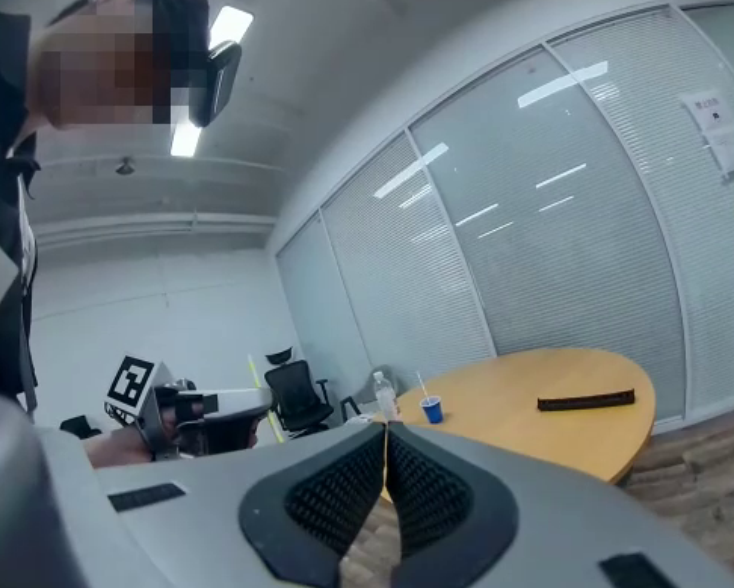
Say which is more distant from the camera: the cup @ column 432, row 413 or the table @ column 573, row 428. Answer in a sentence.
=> Out of the cup @ column 432, row 413 and the table @ column 573, row 428, the one further from the camera is the cup.
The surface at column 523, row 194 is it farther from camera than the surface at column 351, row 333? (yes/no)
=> no
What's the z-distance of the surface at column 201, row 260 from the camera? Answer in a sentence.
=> The camera sees the surface at column 201, row 260 at a depth of 252.0 cm.
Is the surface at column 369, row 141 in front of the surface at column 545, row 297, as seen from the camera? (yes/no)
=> no
